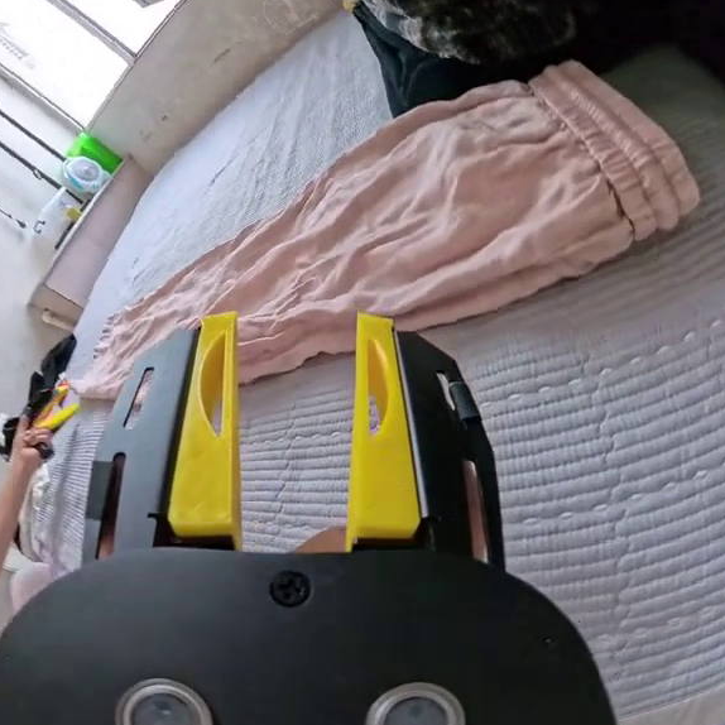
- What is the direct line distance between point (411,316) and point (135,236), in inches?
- 54.8in
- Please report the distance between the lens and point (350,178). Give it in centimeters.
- 36.0cm
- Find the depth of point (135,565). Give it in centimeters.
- 4.5cm
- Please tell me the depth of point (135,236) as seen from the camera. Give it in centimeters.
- 116.9cm
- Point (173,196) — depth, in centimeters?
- 106.9cm
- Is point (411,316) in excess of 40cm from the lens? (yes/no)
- No
